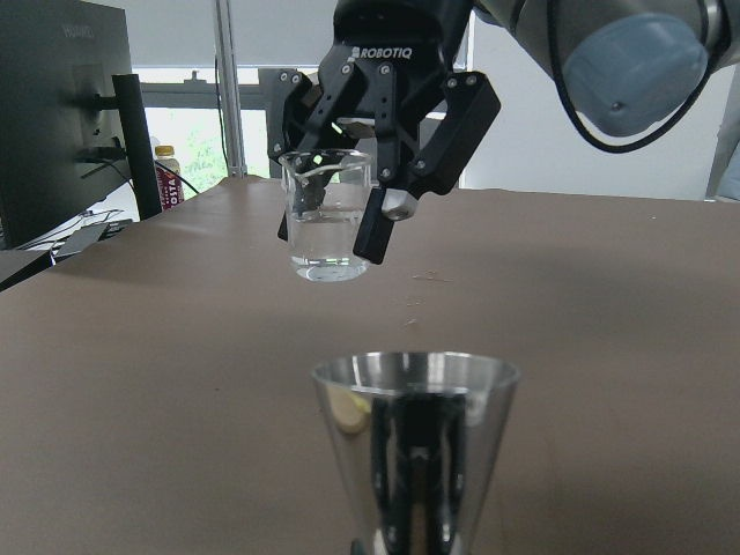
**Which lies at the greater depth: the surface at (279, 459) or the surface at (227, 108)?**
surface at (227, 108)

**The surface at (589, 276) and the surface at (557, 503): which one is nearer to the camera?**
surface at (557, 503)

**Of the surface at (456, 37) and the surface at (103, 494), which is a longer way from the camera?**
surface at (103, 494)

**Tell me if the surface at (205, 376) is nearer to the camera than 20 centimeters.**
no

